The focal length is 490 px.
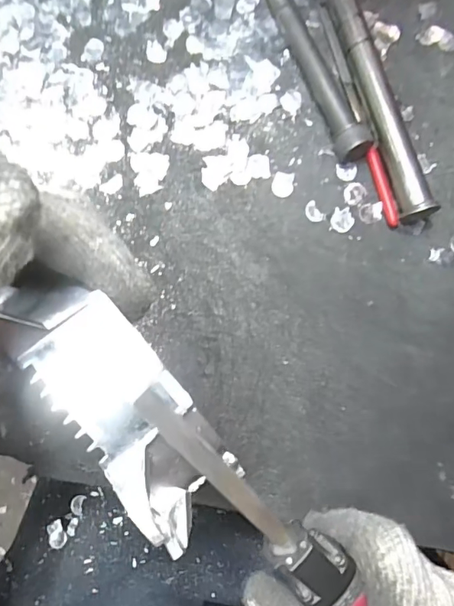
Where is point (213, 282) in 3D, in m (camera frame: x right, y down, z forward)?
(-0.009, -0.013, 0.325)

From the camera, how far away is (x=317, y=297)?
330mm

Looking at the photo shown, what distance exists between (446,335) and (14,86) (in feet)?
1.122

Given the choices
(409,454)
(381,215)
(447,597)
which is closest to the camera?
(447,597)

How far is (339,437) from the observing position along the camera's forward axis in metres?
0.309

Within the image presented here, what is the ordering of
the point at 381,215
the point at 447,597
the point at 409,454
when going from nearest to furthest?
1. the point at 447,597
2. the point at 409,454
3. the point at 381,215

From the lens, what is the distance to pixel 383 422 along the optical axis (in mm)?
315

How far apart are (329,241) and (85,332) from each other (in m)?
0.211

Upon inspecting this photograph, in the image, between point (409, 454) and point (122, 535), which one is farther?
point (122, 535)

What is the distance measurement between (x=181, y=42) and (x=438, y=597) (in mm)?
371

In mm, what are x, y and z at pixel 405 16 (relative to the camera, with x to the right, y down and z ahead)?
(133, -213, 390)

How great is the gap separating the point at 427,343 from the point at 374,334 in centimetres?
3.6

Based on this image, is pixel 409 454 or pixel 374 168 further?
pixel 374 168

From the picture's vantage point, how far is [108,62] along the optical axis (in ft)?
1.166

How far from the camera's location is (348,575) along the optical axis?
0.198 m

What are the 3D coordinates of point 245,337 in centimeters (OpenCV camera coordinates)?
(1.2, 2.3, 31.9)

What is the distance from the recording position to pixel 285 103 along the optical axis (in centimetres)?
36.1

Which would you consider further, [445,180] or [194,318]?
[445,180]

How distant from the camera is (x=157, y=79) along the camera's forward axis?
355mm

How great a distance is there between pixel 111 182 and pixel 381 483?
0.871 feet

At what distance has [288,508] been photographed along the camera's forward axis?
29.3 cm

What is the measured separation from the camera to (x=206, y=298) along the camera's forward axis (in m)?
0.322

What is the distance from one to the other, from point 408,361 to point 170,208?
0.625 feet
